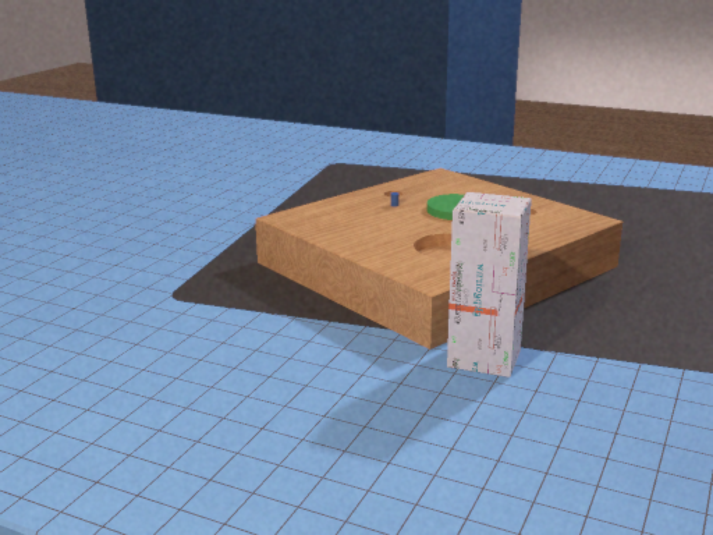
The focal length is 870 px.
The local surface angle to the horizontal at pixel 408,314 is 90 degrees.
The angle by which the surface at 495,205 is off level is 0 degrees.
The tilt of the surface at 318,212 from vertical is 90 degrees.
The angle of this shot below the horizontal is 23 degrees.
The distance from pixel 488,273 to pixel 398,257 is 0.104 m.
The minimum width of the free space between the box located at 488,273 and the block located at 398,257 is 0.005 m.
